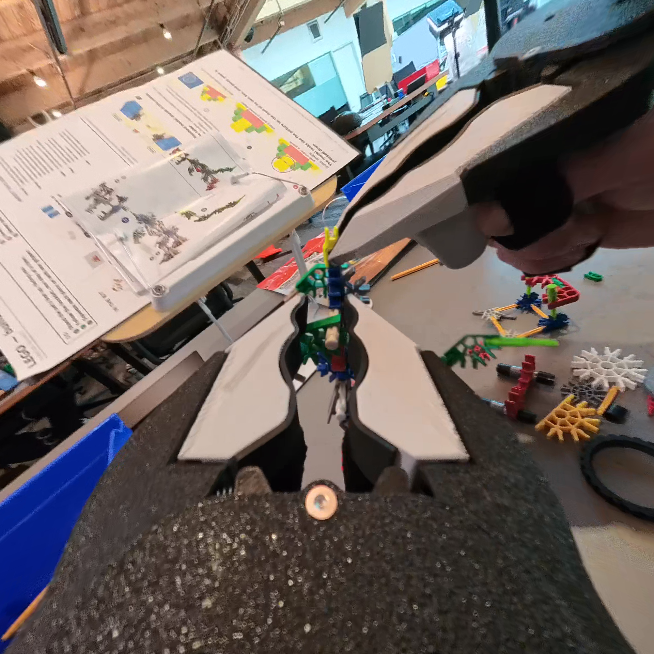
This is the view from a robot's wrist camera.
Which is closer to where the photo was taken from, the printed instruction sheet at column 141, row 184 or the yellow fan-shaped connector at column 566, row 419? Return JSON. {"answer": "yellow fan-shaped connector"}
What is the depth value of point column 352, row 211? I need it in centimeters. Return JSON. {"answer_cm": 13.5}
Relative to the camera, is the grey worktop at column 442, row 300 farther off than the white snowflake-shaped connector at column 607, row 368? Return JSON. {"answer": true}
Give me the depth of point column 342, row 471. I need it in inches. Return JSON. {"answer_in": 9.3}
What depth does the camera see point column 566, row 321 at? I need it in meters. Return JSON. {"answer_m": 0.242}
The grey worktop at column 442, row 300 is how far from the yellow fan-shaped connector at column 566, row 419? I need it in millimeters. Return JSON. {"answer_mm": 182}
